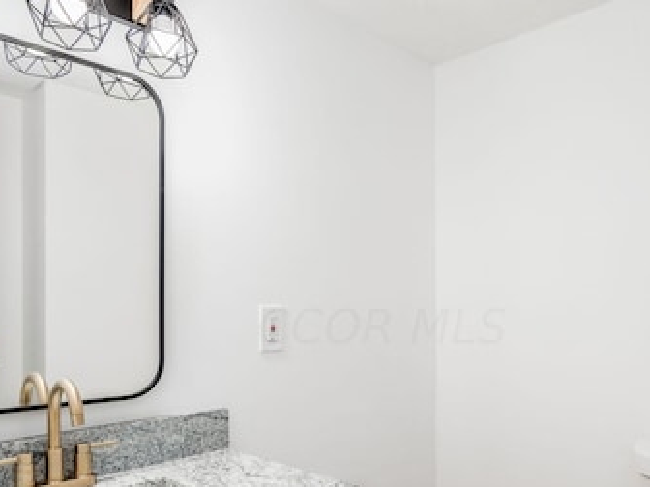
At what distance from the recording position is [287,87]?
1876 millimetres

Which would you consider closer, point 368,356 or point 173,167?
point 173,167

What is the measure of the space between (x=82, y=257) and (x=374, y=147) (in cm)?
108

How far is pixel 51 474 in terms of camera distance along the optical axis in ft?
3.98

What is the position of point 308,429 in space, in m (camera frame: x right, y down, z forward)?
(-0.05, 0.59, 1.79)

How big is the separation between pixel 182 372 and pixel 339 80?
1.09 meters

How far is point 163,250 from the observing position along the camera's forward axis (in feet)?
4.99

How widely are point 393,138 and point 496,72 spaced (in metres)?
0.44

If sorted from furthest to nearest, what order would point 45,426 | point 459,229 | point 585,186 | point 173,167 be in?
1. point 459,229
2. point 585,186
3. point 173,167
4. point 45,426

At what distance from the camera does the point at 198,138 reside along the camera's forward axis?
1.65 m

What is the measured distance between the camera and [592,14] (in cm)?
193

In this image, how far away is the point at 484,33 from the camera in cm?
213

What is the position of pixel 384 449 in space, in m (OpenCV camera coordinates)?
(0.21, 0.74, 2.00)

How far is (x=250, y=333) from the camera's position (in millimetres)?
1698

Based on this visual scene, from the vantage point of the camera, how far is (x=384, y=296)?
2080 millimetres

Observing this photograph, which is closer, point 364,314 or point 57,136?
point 57,136

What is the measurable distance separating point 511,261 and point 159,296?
3.96 feet

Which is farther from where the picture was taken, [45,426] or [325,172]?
[325,172]

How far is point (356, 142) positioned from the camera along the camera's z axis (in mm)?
2058

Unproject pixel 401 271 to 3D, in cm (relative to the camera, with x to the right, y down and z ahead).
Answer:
(29, 11, 216)

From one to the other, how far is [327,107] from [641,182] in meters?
1.02

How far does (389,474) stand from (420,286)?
28.1 inches

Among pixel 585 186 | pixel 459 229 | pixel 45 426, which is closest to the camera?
pixel 45 426
